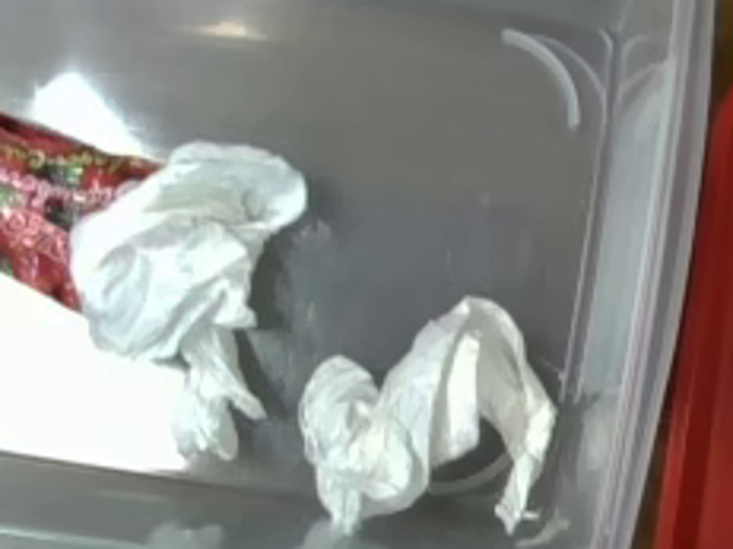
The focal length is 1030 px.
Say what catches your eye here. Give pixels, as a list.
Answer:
- clear tub (629,96)

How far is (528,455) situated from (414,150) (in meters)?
0.104

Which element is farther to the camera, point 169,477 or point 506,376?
point 169,477

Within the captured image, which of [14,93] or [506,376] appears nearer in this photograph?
[506,376]

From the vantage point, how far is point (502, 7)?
33.0 centimetres

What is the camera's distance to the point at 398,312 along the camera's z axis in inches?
12.70

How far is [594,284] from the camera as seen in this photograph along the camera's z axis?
0.312 m

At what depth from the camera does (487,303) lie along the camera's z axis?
0.292 metres

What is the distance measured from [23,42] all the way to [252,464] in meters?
0.150

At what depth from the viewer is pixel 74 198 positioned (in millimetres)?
322

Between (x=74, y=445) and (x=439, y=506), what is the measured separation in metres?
0.110

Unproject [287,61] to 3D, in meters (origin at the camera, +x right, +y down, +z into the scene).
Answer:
(-0.023, -0.067, 0.339)

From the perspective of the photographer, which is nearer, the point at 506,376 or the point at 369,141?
the point at 506,376

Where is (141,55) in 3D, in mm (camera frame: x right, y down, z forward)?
(-68, -68, 346)

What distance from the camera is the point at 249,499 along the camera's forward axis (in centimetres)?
31.4

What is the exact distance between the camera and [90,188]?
0.321 m

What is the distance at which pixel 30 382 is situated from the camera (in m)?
0.335

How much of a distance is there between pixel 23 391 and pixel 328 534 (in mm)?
109
